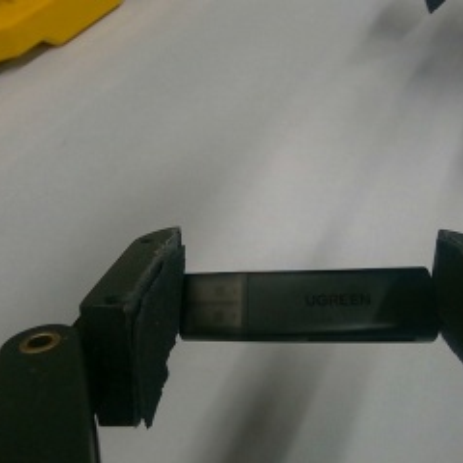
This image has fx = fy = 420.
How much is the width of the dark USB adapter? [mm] I'd put it at 15 mm.
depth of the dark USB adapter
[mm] 89 mm.
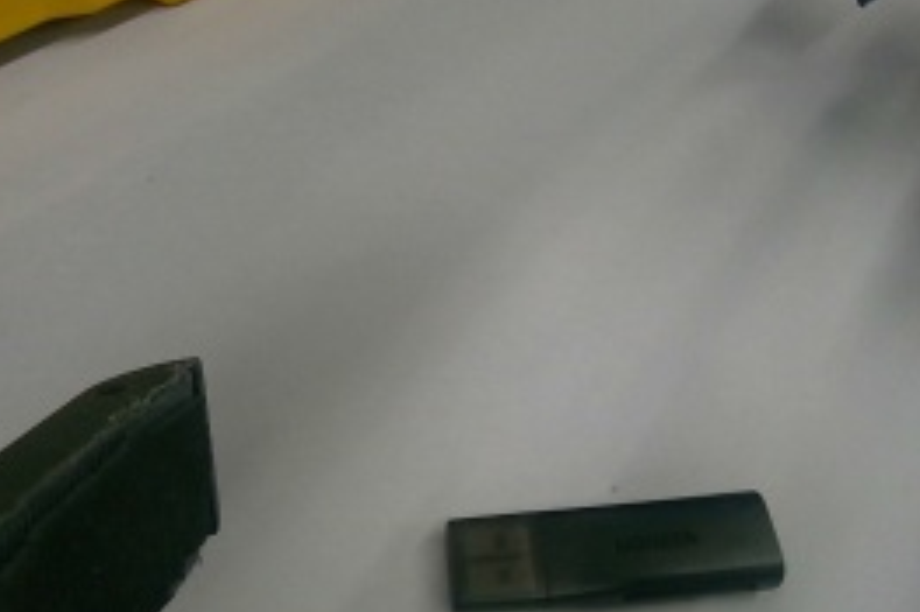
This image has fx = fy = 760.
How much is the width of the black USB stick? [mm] I'd put it at 17 mm.
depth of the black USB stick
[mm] 139 mm.
